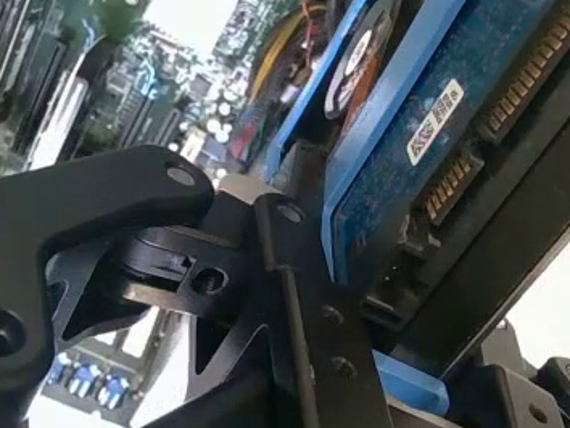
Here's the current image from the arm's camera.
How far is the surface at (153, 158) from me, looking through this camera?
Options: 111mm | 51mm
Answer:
111mm
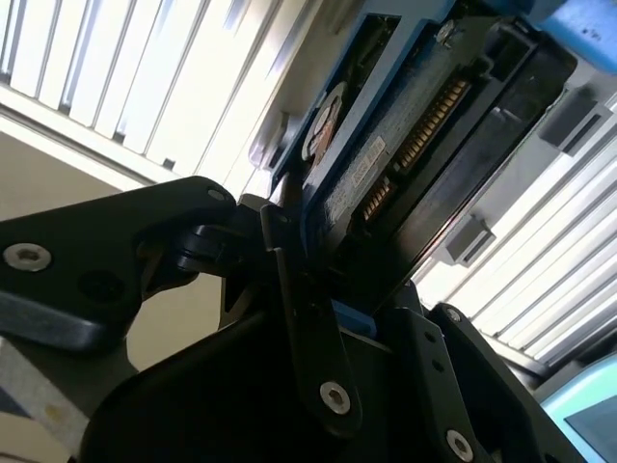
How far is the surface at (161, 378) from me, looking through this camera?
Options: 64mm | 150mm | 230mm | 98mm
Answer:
64mm
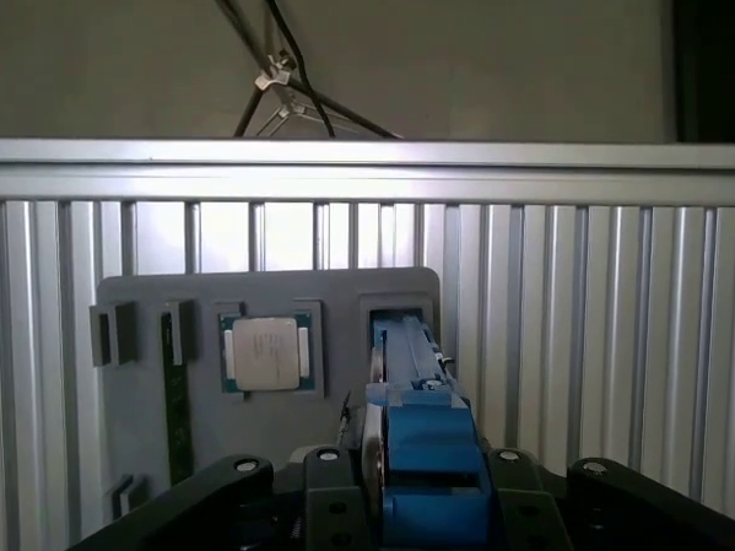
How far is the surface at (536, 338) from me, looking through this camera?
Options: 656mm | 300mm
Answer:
300mm
